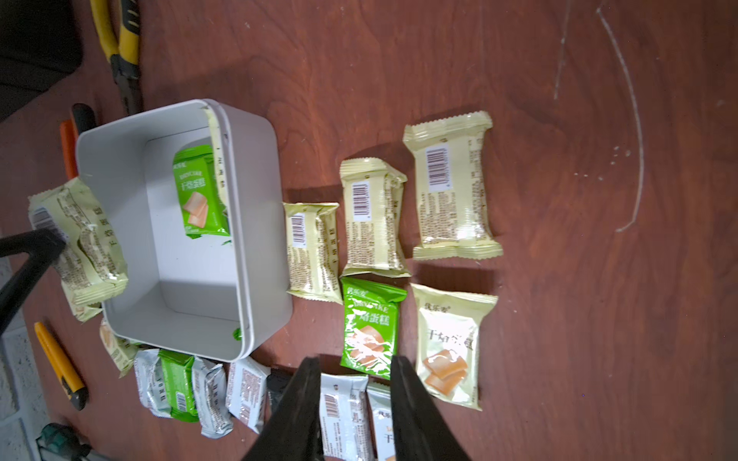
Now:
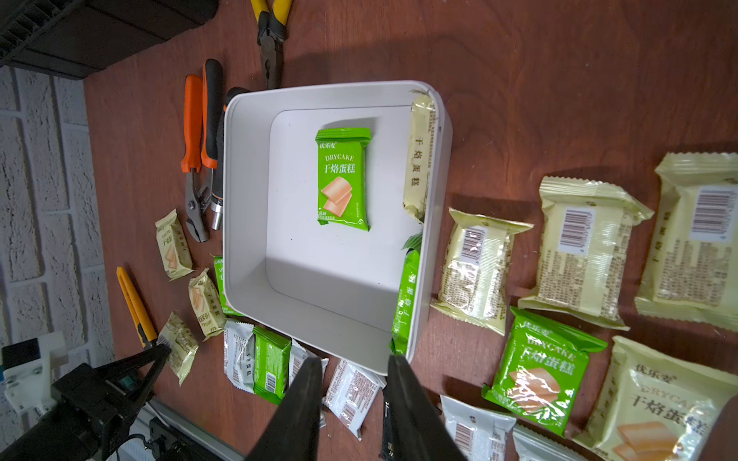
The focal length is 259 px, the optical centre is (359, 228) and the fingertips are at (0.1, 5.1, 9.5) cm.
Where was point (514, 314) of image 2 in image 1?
[342, 284]
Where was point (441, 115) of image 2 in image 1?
[223, 124]
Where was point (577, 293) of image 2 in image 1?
[372, 253]
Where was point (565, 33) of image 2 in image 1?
[332, 42]
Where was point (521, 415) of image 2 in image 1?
[366, 372]
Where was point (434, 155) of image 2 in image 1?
[225, 158]
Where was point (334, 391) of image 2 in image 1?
[231, 394]
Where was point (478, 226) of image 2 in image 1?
[299, 213]
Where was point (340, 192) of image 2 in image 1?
[199, 206]
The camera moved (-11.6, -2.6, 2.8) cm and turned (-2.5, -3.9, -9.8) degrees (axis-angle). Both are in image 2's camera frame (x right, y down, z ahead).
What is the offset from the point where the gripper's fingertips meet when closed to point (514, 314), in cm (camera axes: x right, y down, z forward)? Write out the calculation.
Same point in image 1: (342, 284)
Lens distortion: small
Without the rotation = (342, 284) rotated by (2.5, 3.9, 9.8) degrees = (351, 270)
Disparity in x = 351 - 514 = -163 px
Pixels from centre = 351 - 359 = -8 px
Depth = (focal length · move right - pixels from centre · move ahead) / disparity = (259 · (-11.6) - (-8) · 2.8) / (-163) = (-3004.4 - (-22.4)) / (-163) = -2982 / (-163) = 18.3 cm
Right of the camera ≈ 11.0 cm
Down from the camera ≈ 5.7 cm
Offset = (right, down, depth) - fingertips = (11.0, 5.7, 18.3) - (0.1, 5.1, 9.5) = (10.9, 0.6, 8.8) cm
Between the fingers? no
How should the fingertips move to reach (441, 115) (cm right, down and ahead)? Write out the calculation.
Same point in image 1: (223, 124)
Lens distortion: small
Without the rotation = (223, 124) rotated by (2.5, 3.9, 9.8) degrees = (262, 94)
Disparity in x = 262 - 441 = -179 px
Pixels from centre = 262 - 359 = -97 px
Depth = (focal length · move right - pixels from centre · move ahead) / disparity = (259 · (-11.6) - (-97) · 2.8) / (-179) = (-3004.4 - (-271.6)) / (-179) = -2732.8 / (-179) = 15.3 cm
Right of the camera ≈ 4.9 cm
Down from the camera ≈ -6.2 cm
Offset = (right, down, depth) - fingertips = (4.9, -6.2, 15.3) - (0.1, 5.1, 9.5) = (4.8, -11.3, 5.8) cm
Between the fingers? no
